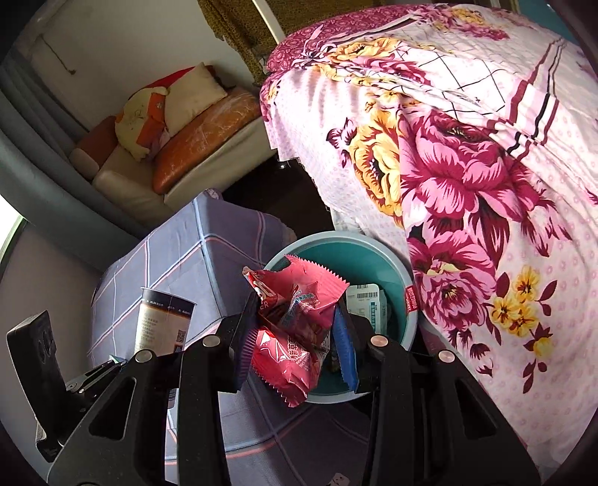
Does the spot at pixel (164, 322) appear deeper in the image than the spot at pixel (178, 199)? Answer: no
Estimate the distance between the camera and the spot at pixel (468, 342). Answer in mm. Number only. Answer: 157
Please determine how far apart the spot at pixel (398, 207) and the spot at pixel (178, 199) are. Answer in mm. Number only. Answer: 1037
